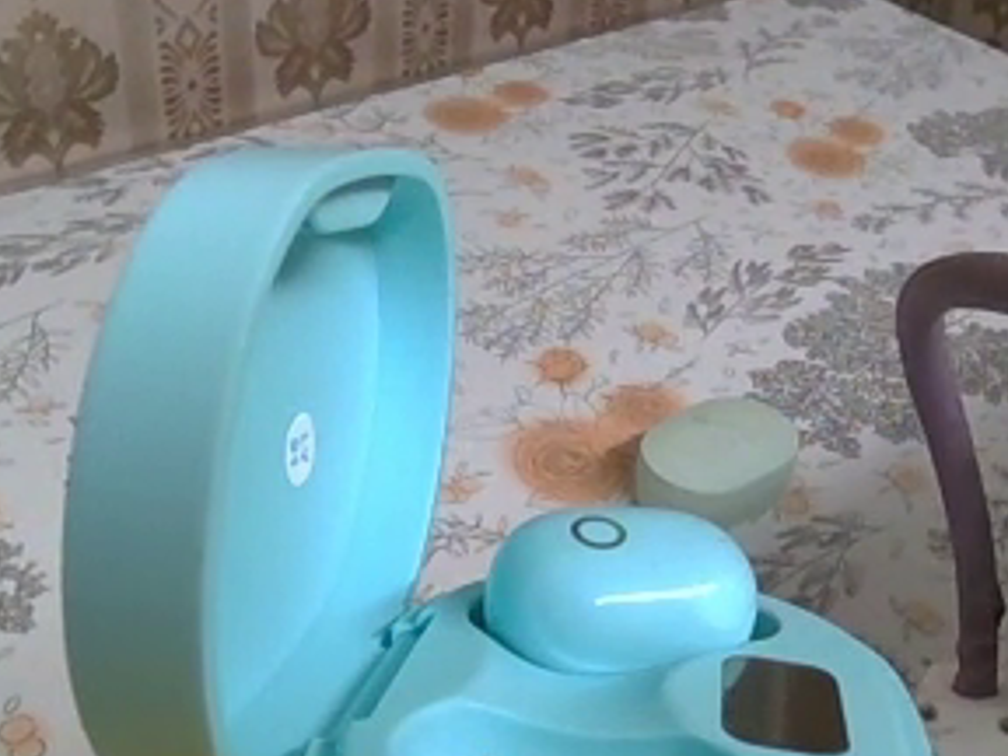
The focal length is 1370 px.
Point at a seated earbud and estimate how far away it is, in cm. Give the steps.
Pixel: (631, 586)
Edges: (483, 598), (752, 584)
Apparent size = √((752 - 483)² + (598 - 584)²) = 269 px
True size ≈ 2.0 cm
Distance = focal length × true size / apparent size = 1370 × 2.0 / 269 = 10.2 cm
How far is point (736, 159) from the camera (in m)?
0.678
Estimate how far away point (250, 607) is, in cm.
9.3
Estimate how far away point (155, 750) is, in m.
0.083
